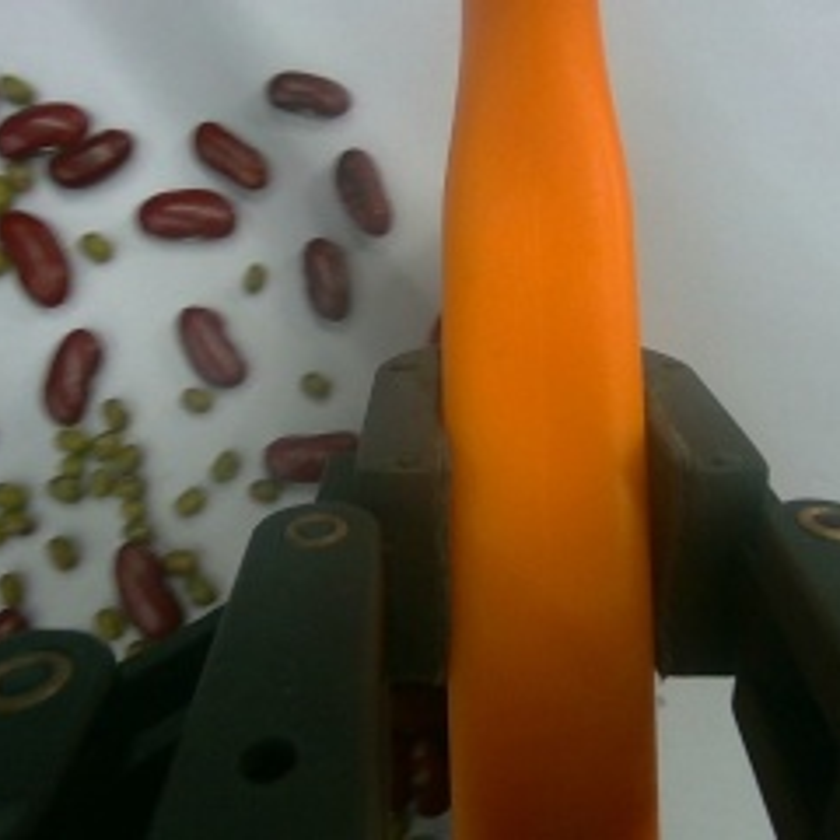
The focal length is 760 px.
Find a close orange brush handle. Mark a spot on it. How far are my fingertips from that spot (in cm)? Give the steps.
Where the fingertips would meet: at (531, 464), depth ~ 11.2 cm
Close orange brush handle: at (540, 355), depth ~ 7.3 cm
Ahead = object depth - fingertip depth = 7.3 - 11.2 = -3.9 cm
Right of the fingertips ~ -0.2 cm
Down from the fingertips ~ -1.3 cm
Straight-line distance = sqrt(ahead**2 + right**2 + down**2) = sqrt((-3.9)**2 + (-0.2)**2 + (-1.3)**2) = 4.1 cm
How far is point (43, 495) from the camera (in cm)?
12.3
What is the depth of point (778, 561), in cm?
6.8
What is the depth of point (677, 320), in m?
0.16
